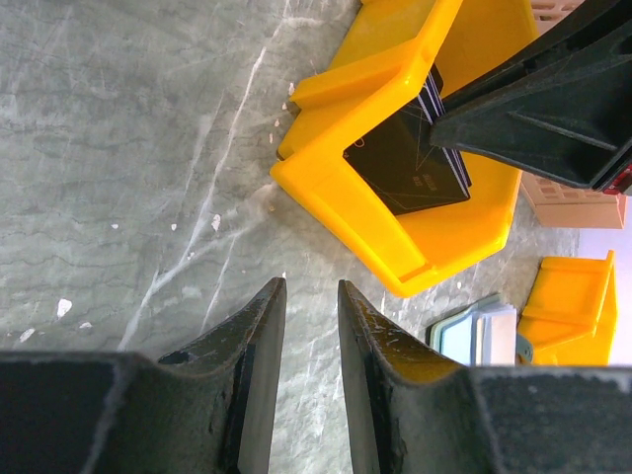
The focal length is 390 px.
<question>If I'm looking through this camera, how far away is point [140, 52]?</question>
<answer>14.9 centimetres</answer>
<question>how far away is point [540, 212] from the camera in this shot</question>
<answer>49.8 centimetres</answer>
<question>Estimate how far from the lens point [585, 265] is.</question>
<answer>48.4 centimetres</answer>
